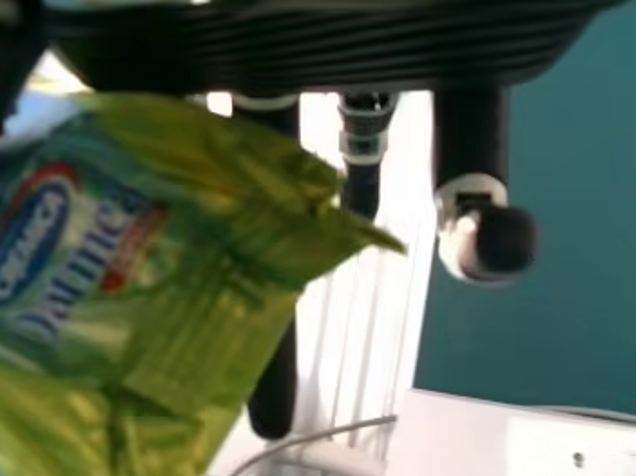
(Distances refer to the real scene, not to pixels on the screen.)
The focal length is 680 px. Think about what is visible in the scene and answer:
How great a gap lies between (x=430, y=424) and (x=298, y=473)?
0.389ft

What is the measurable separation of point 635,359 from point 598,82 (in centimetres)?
22.4

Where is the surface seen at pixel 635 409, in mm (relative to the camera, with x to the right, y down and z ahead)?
(249, 132, 491)

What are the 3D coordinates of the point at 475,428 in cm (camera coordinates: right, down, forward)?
(11.8, 14.0, 48.5)

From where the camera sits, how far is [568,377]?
509mm

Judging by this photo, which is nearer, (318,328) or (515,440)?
(515,440)

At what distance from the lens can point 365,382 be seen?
0.553 meters

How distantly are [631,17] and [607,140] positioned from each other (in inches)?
4.27

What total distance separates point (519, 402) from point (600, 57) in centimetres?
28.9

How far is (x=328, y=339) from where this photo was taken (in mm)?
565

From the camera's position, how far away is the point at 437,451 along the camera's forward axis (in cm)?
47.3

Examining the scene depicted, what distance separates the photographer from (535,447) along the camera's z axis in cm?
46.3

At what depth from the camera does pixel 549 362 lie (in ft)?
1.684

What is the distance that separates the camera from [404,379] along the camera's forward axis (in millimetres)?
545

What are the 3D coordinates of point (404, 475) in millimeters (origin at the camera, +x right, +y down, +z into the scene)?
(62, 166, 458)

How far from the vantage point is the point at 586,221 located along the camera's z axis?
0.519m

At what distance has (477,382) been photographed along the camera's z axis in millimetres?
527

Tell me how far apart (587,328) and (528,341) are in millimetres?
48

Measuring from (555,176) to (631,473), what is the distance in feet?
0.775

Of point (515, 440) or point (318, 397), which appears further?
point (318, 397)
